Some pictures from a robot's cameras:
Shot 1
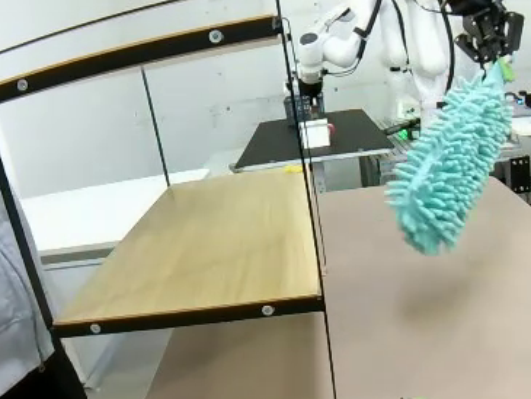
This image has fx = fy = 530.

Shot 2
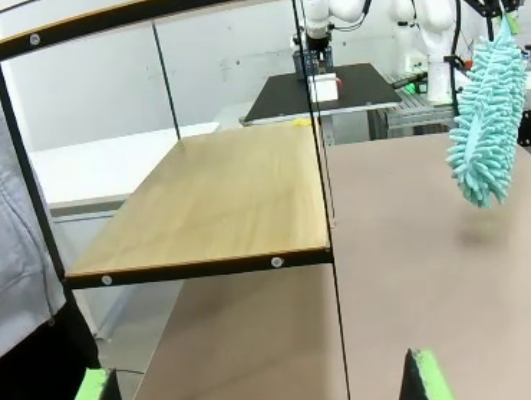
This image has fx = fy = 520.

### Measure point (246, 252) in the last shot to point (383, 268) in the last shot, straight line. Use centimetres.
31.0 centimeters

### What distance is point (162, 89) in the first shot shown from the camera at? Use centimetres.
353.4 centimeters

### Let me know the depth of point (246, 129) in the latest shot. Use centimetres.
70.8 centimeters

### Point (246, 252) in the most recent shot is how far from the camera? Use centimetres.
35.7 centimeters

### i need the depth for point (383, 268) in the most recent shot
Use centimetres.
62.0 centimeters

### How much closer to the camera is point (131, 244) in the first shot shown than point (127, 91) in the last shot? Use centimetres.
235.7 centimeters

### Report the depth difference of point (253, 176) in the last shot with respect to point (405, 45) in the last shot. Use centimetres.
-218.1 centimeters

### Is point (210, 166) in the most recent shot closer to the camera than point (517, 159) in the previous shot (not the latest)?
yes

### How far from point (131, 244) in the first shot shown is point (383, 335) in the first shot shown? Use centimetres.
29.3 centimeters

